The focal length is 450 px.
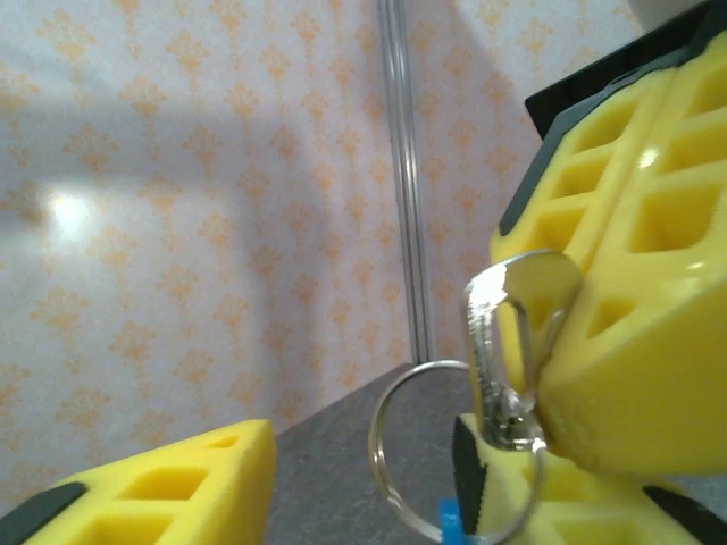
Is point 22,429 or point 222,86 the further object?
point 222,86

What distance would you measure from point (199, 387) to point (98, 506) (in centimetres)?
63.2

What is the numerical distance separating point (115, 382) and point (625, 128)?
0.628 m

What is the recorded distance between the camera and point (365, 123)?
2.773 feet

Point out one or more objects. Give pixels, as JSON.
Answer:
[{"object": "keyring", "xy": [426, 366]}]

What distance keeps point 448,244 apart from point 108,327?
0.614 metres

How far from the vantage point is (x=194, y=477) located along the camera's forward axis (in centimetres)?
7.2

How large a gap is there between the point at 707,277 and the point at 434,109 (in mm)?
873

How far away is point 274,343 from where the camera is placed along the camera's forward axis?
0.735 meters

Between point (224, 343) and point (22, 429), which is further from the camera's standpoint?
point (224, 343)

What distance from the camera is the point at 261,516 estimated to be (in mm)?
84

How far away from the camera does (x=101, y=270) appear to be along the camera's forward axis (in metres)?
0.549

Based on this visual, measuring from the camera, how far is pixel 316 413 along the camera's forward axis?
0.791 meters

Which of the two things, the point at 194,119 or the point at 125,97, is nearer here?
the point at 125,97

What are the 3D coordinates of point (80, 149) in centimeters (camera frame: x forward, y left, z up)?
(52.4, 32.9, 14.7)

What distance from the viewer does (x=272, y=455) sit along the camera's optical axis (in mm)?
92

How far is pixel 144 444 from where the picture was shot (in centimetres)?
59.5

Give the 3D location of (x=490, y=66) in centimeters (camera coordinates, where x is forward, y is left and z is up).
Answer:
(76.2, -22.7, 35.6)
